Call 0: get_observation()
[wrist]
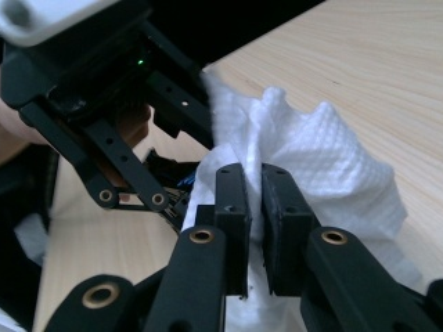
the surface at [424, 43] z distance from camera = 30.9 cm
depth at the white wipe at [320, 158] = 10.8 cm
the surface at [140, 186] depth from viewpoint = 13.4 cm
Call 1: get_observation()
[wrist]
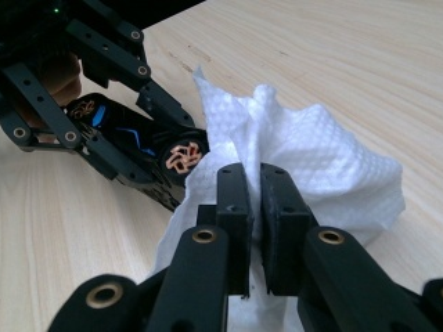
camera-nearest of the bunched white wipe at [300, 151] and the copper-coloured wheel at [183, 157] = The bunched white wipe
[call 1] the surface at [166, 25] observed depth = 42.4 cm
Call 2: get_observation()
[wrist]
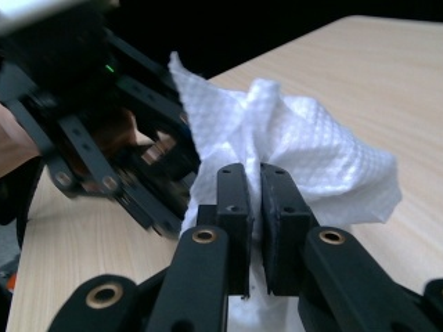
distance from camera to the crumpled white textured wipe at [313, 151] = 11.2 cm
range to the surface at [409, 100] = 30.8 cm
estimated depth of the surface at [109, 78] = 17.4 cm
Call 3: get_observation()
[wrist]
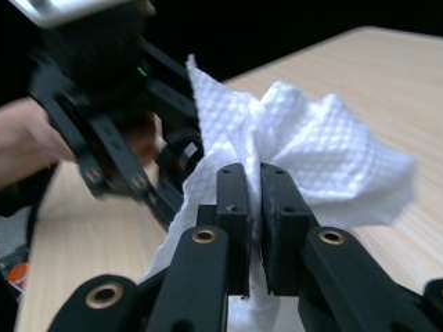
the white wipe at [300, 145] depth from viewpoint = 11.5 cm
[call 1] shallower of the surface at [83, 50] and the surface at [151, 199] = The surface at [83, 50]
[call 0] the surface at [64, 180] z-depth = 39.1 cm
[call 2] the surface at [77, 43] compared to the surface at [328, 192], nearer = The surface at [328, 192]
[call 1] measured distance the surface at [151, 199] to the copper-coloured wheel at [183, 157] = 7.2 cm
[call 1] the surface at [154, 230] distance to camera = 18.9 cm
